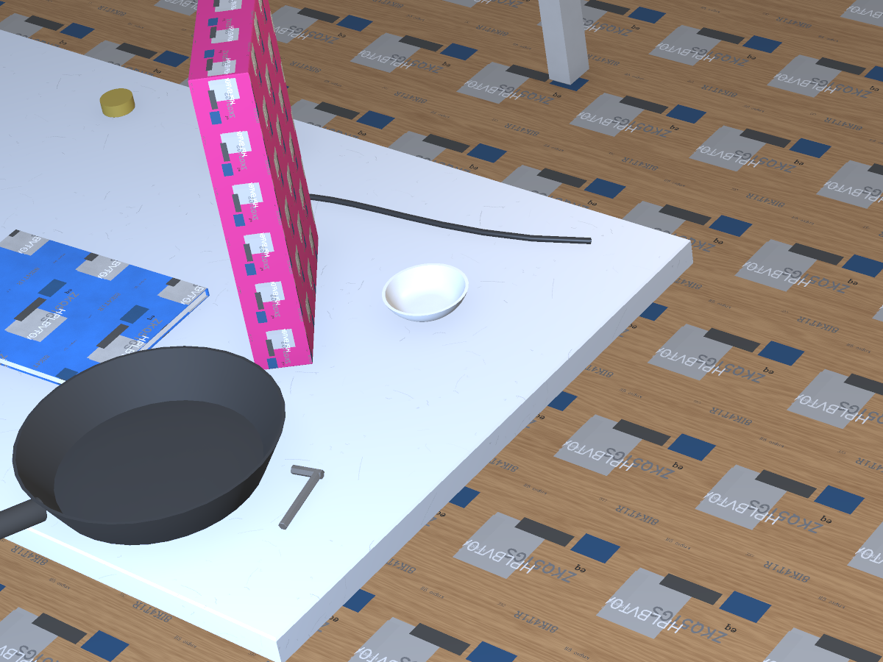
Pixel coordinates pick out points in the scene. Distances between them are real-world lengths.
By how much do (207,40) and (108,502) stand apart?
1.334 ft

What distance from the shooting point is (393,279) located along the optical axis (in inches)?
97.36

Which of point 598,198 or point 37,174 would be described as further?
point 598,198

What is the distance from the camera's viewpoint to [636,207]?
3.752 metres

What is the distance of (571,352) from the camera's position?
2382 mm

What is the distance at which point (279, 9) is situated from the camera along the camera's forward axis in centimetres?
434.3

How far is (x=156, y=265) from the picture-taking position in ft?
8.481

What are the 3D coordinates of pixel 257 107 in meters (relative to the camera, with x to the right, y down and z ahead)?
(-0.156, -0.190, 2.267)

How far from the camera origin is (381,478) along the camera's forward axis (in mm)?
2280

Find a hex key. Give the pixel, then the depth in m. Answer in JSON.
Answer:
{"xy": [303, 493], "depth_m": 2.268}

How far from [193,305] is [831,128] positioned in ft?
5.131

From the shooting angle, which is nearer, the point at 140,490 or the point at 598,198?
the point at 140,490

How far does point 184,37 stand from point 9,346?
188.3 cm

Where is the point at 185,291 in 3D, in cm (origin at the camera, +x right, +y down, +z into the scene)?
(-24.3, -3.7, 252.7)

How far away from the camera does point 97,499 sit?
230.7cm

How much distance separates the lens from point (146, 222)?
2648 mm

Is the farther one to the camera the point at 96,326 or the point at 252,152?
the point at 96,326

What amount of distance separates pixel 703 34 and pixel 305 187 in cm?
168.2
